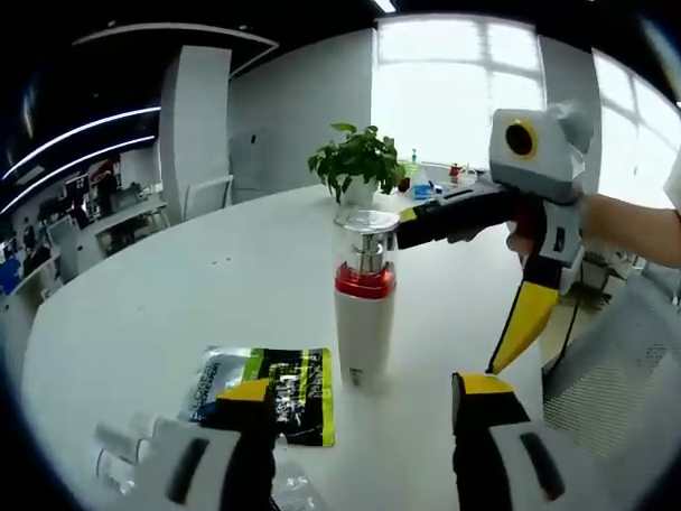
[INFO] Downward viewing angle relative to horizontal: 24 degrees
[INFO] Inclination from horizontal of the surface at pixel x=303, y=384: 2 degrees
